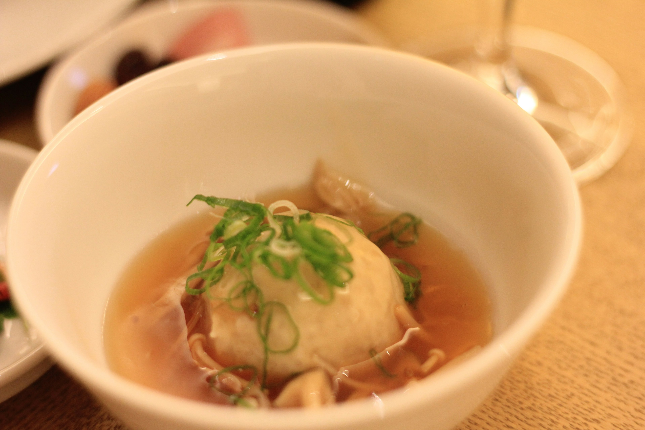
<question>Need depth of the dark brown food piece located at 132,66 from the camera. Answer in centimeters. A rough figure will do. Just the number.</question>
<answer>33</answer>
<question>the pale meatball located at 312,318 how wide
Answer in centimeters. A rough figure will do. Just the number.</question>
<answer>5</answer>
<question>Guess how far the pink food slice located at 212,35 is from the lens. Answer in centimeters. A rough figure will do. Just the number.</question>
<answer>35</answer>
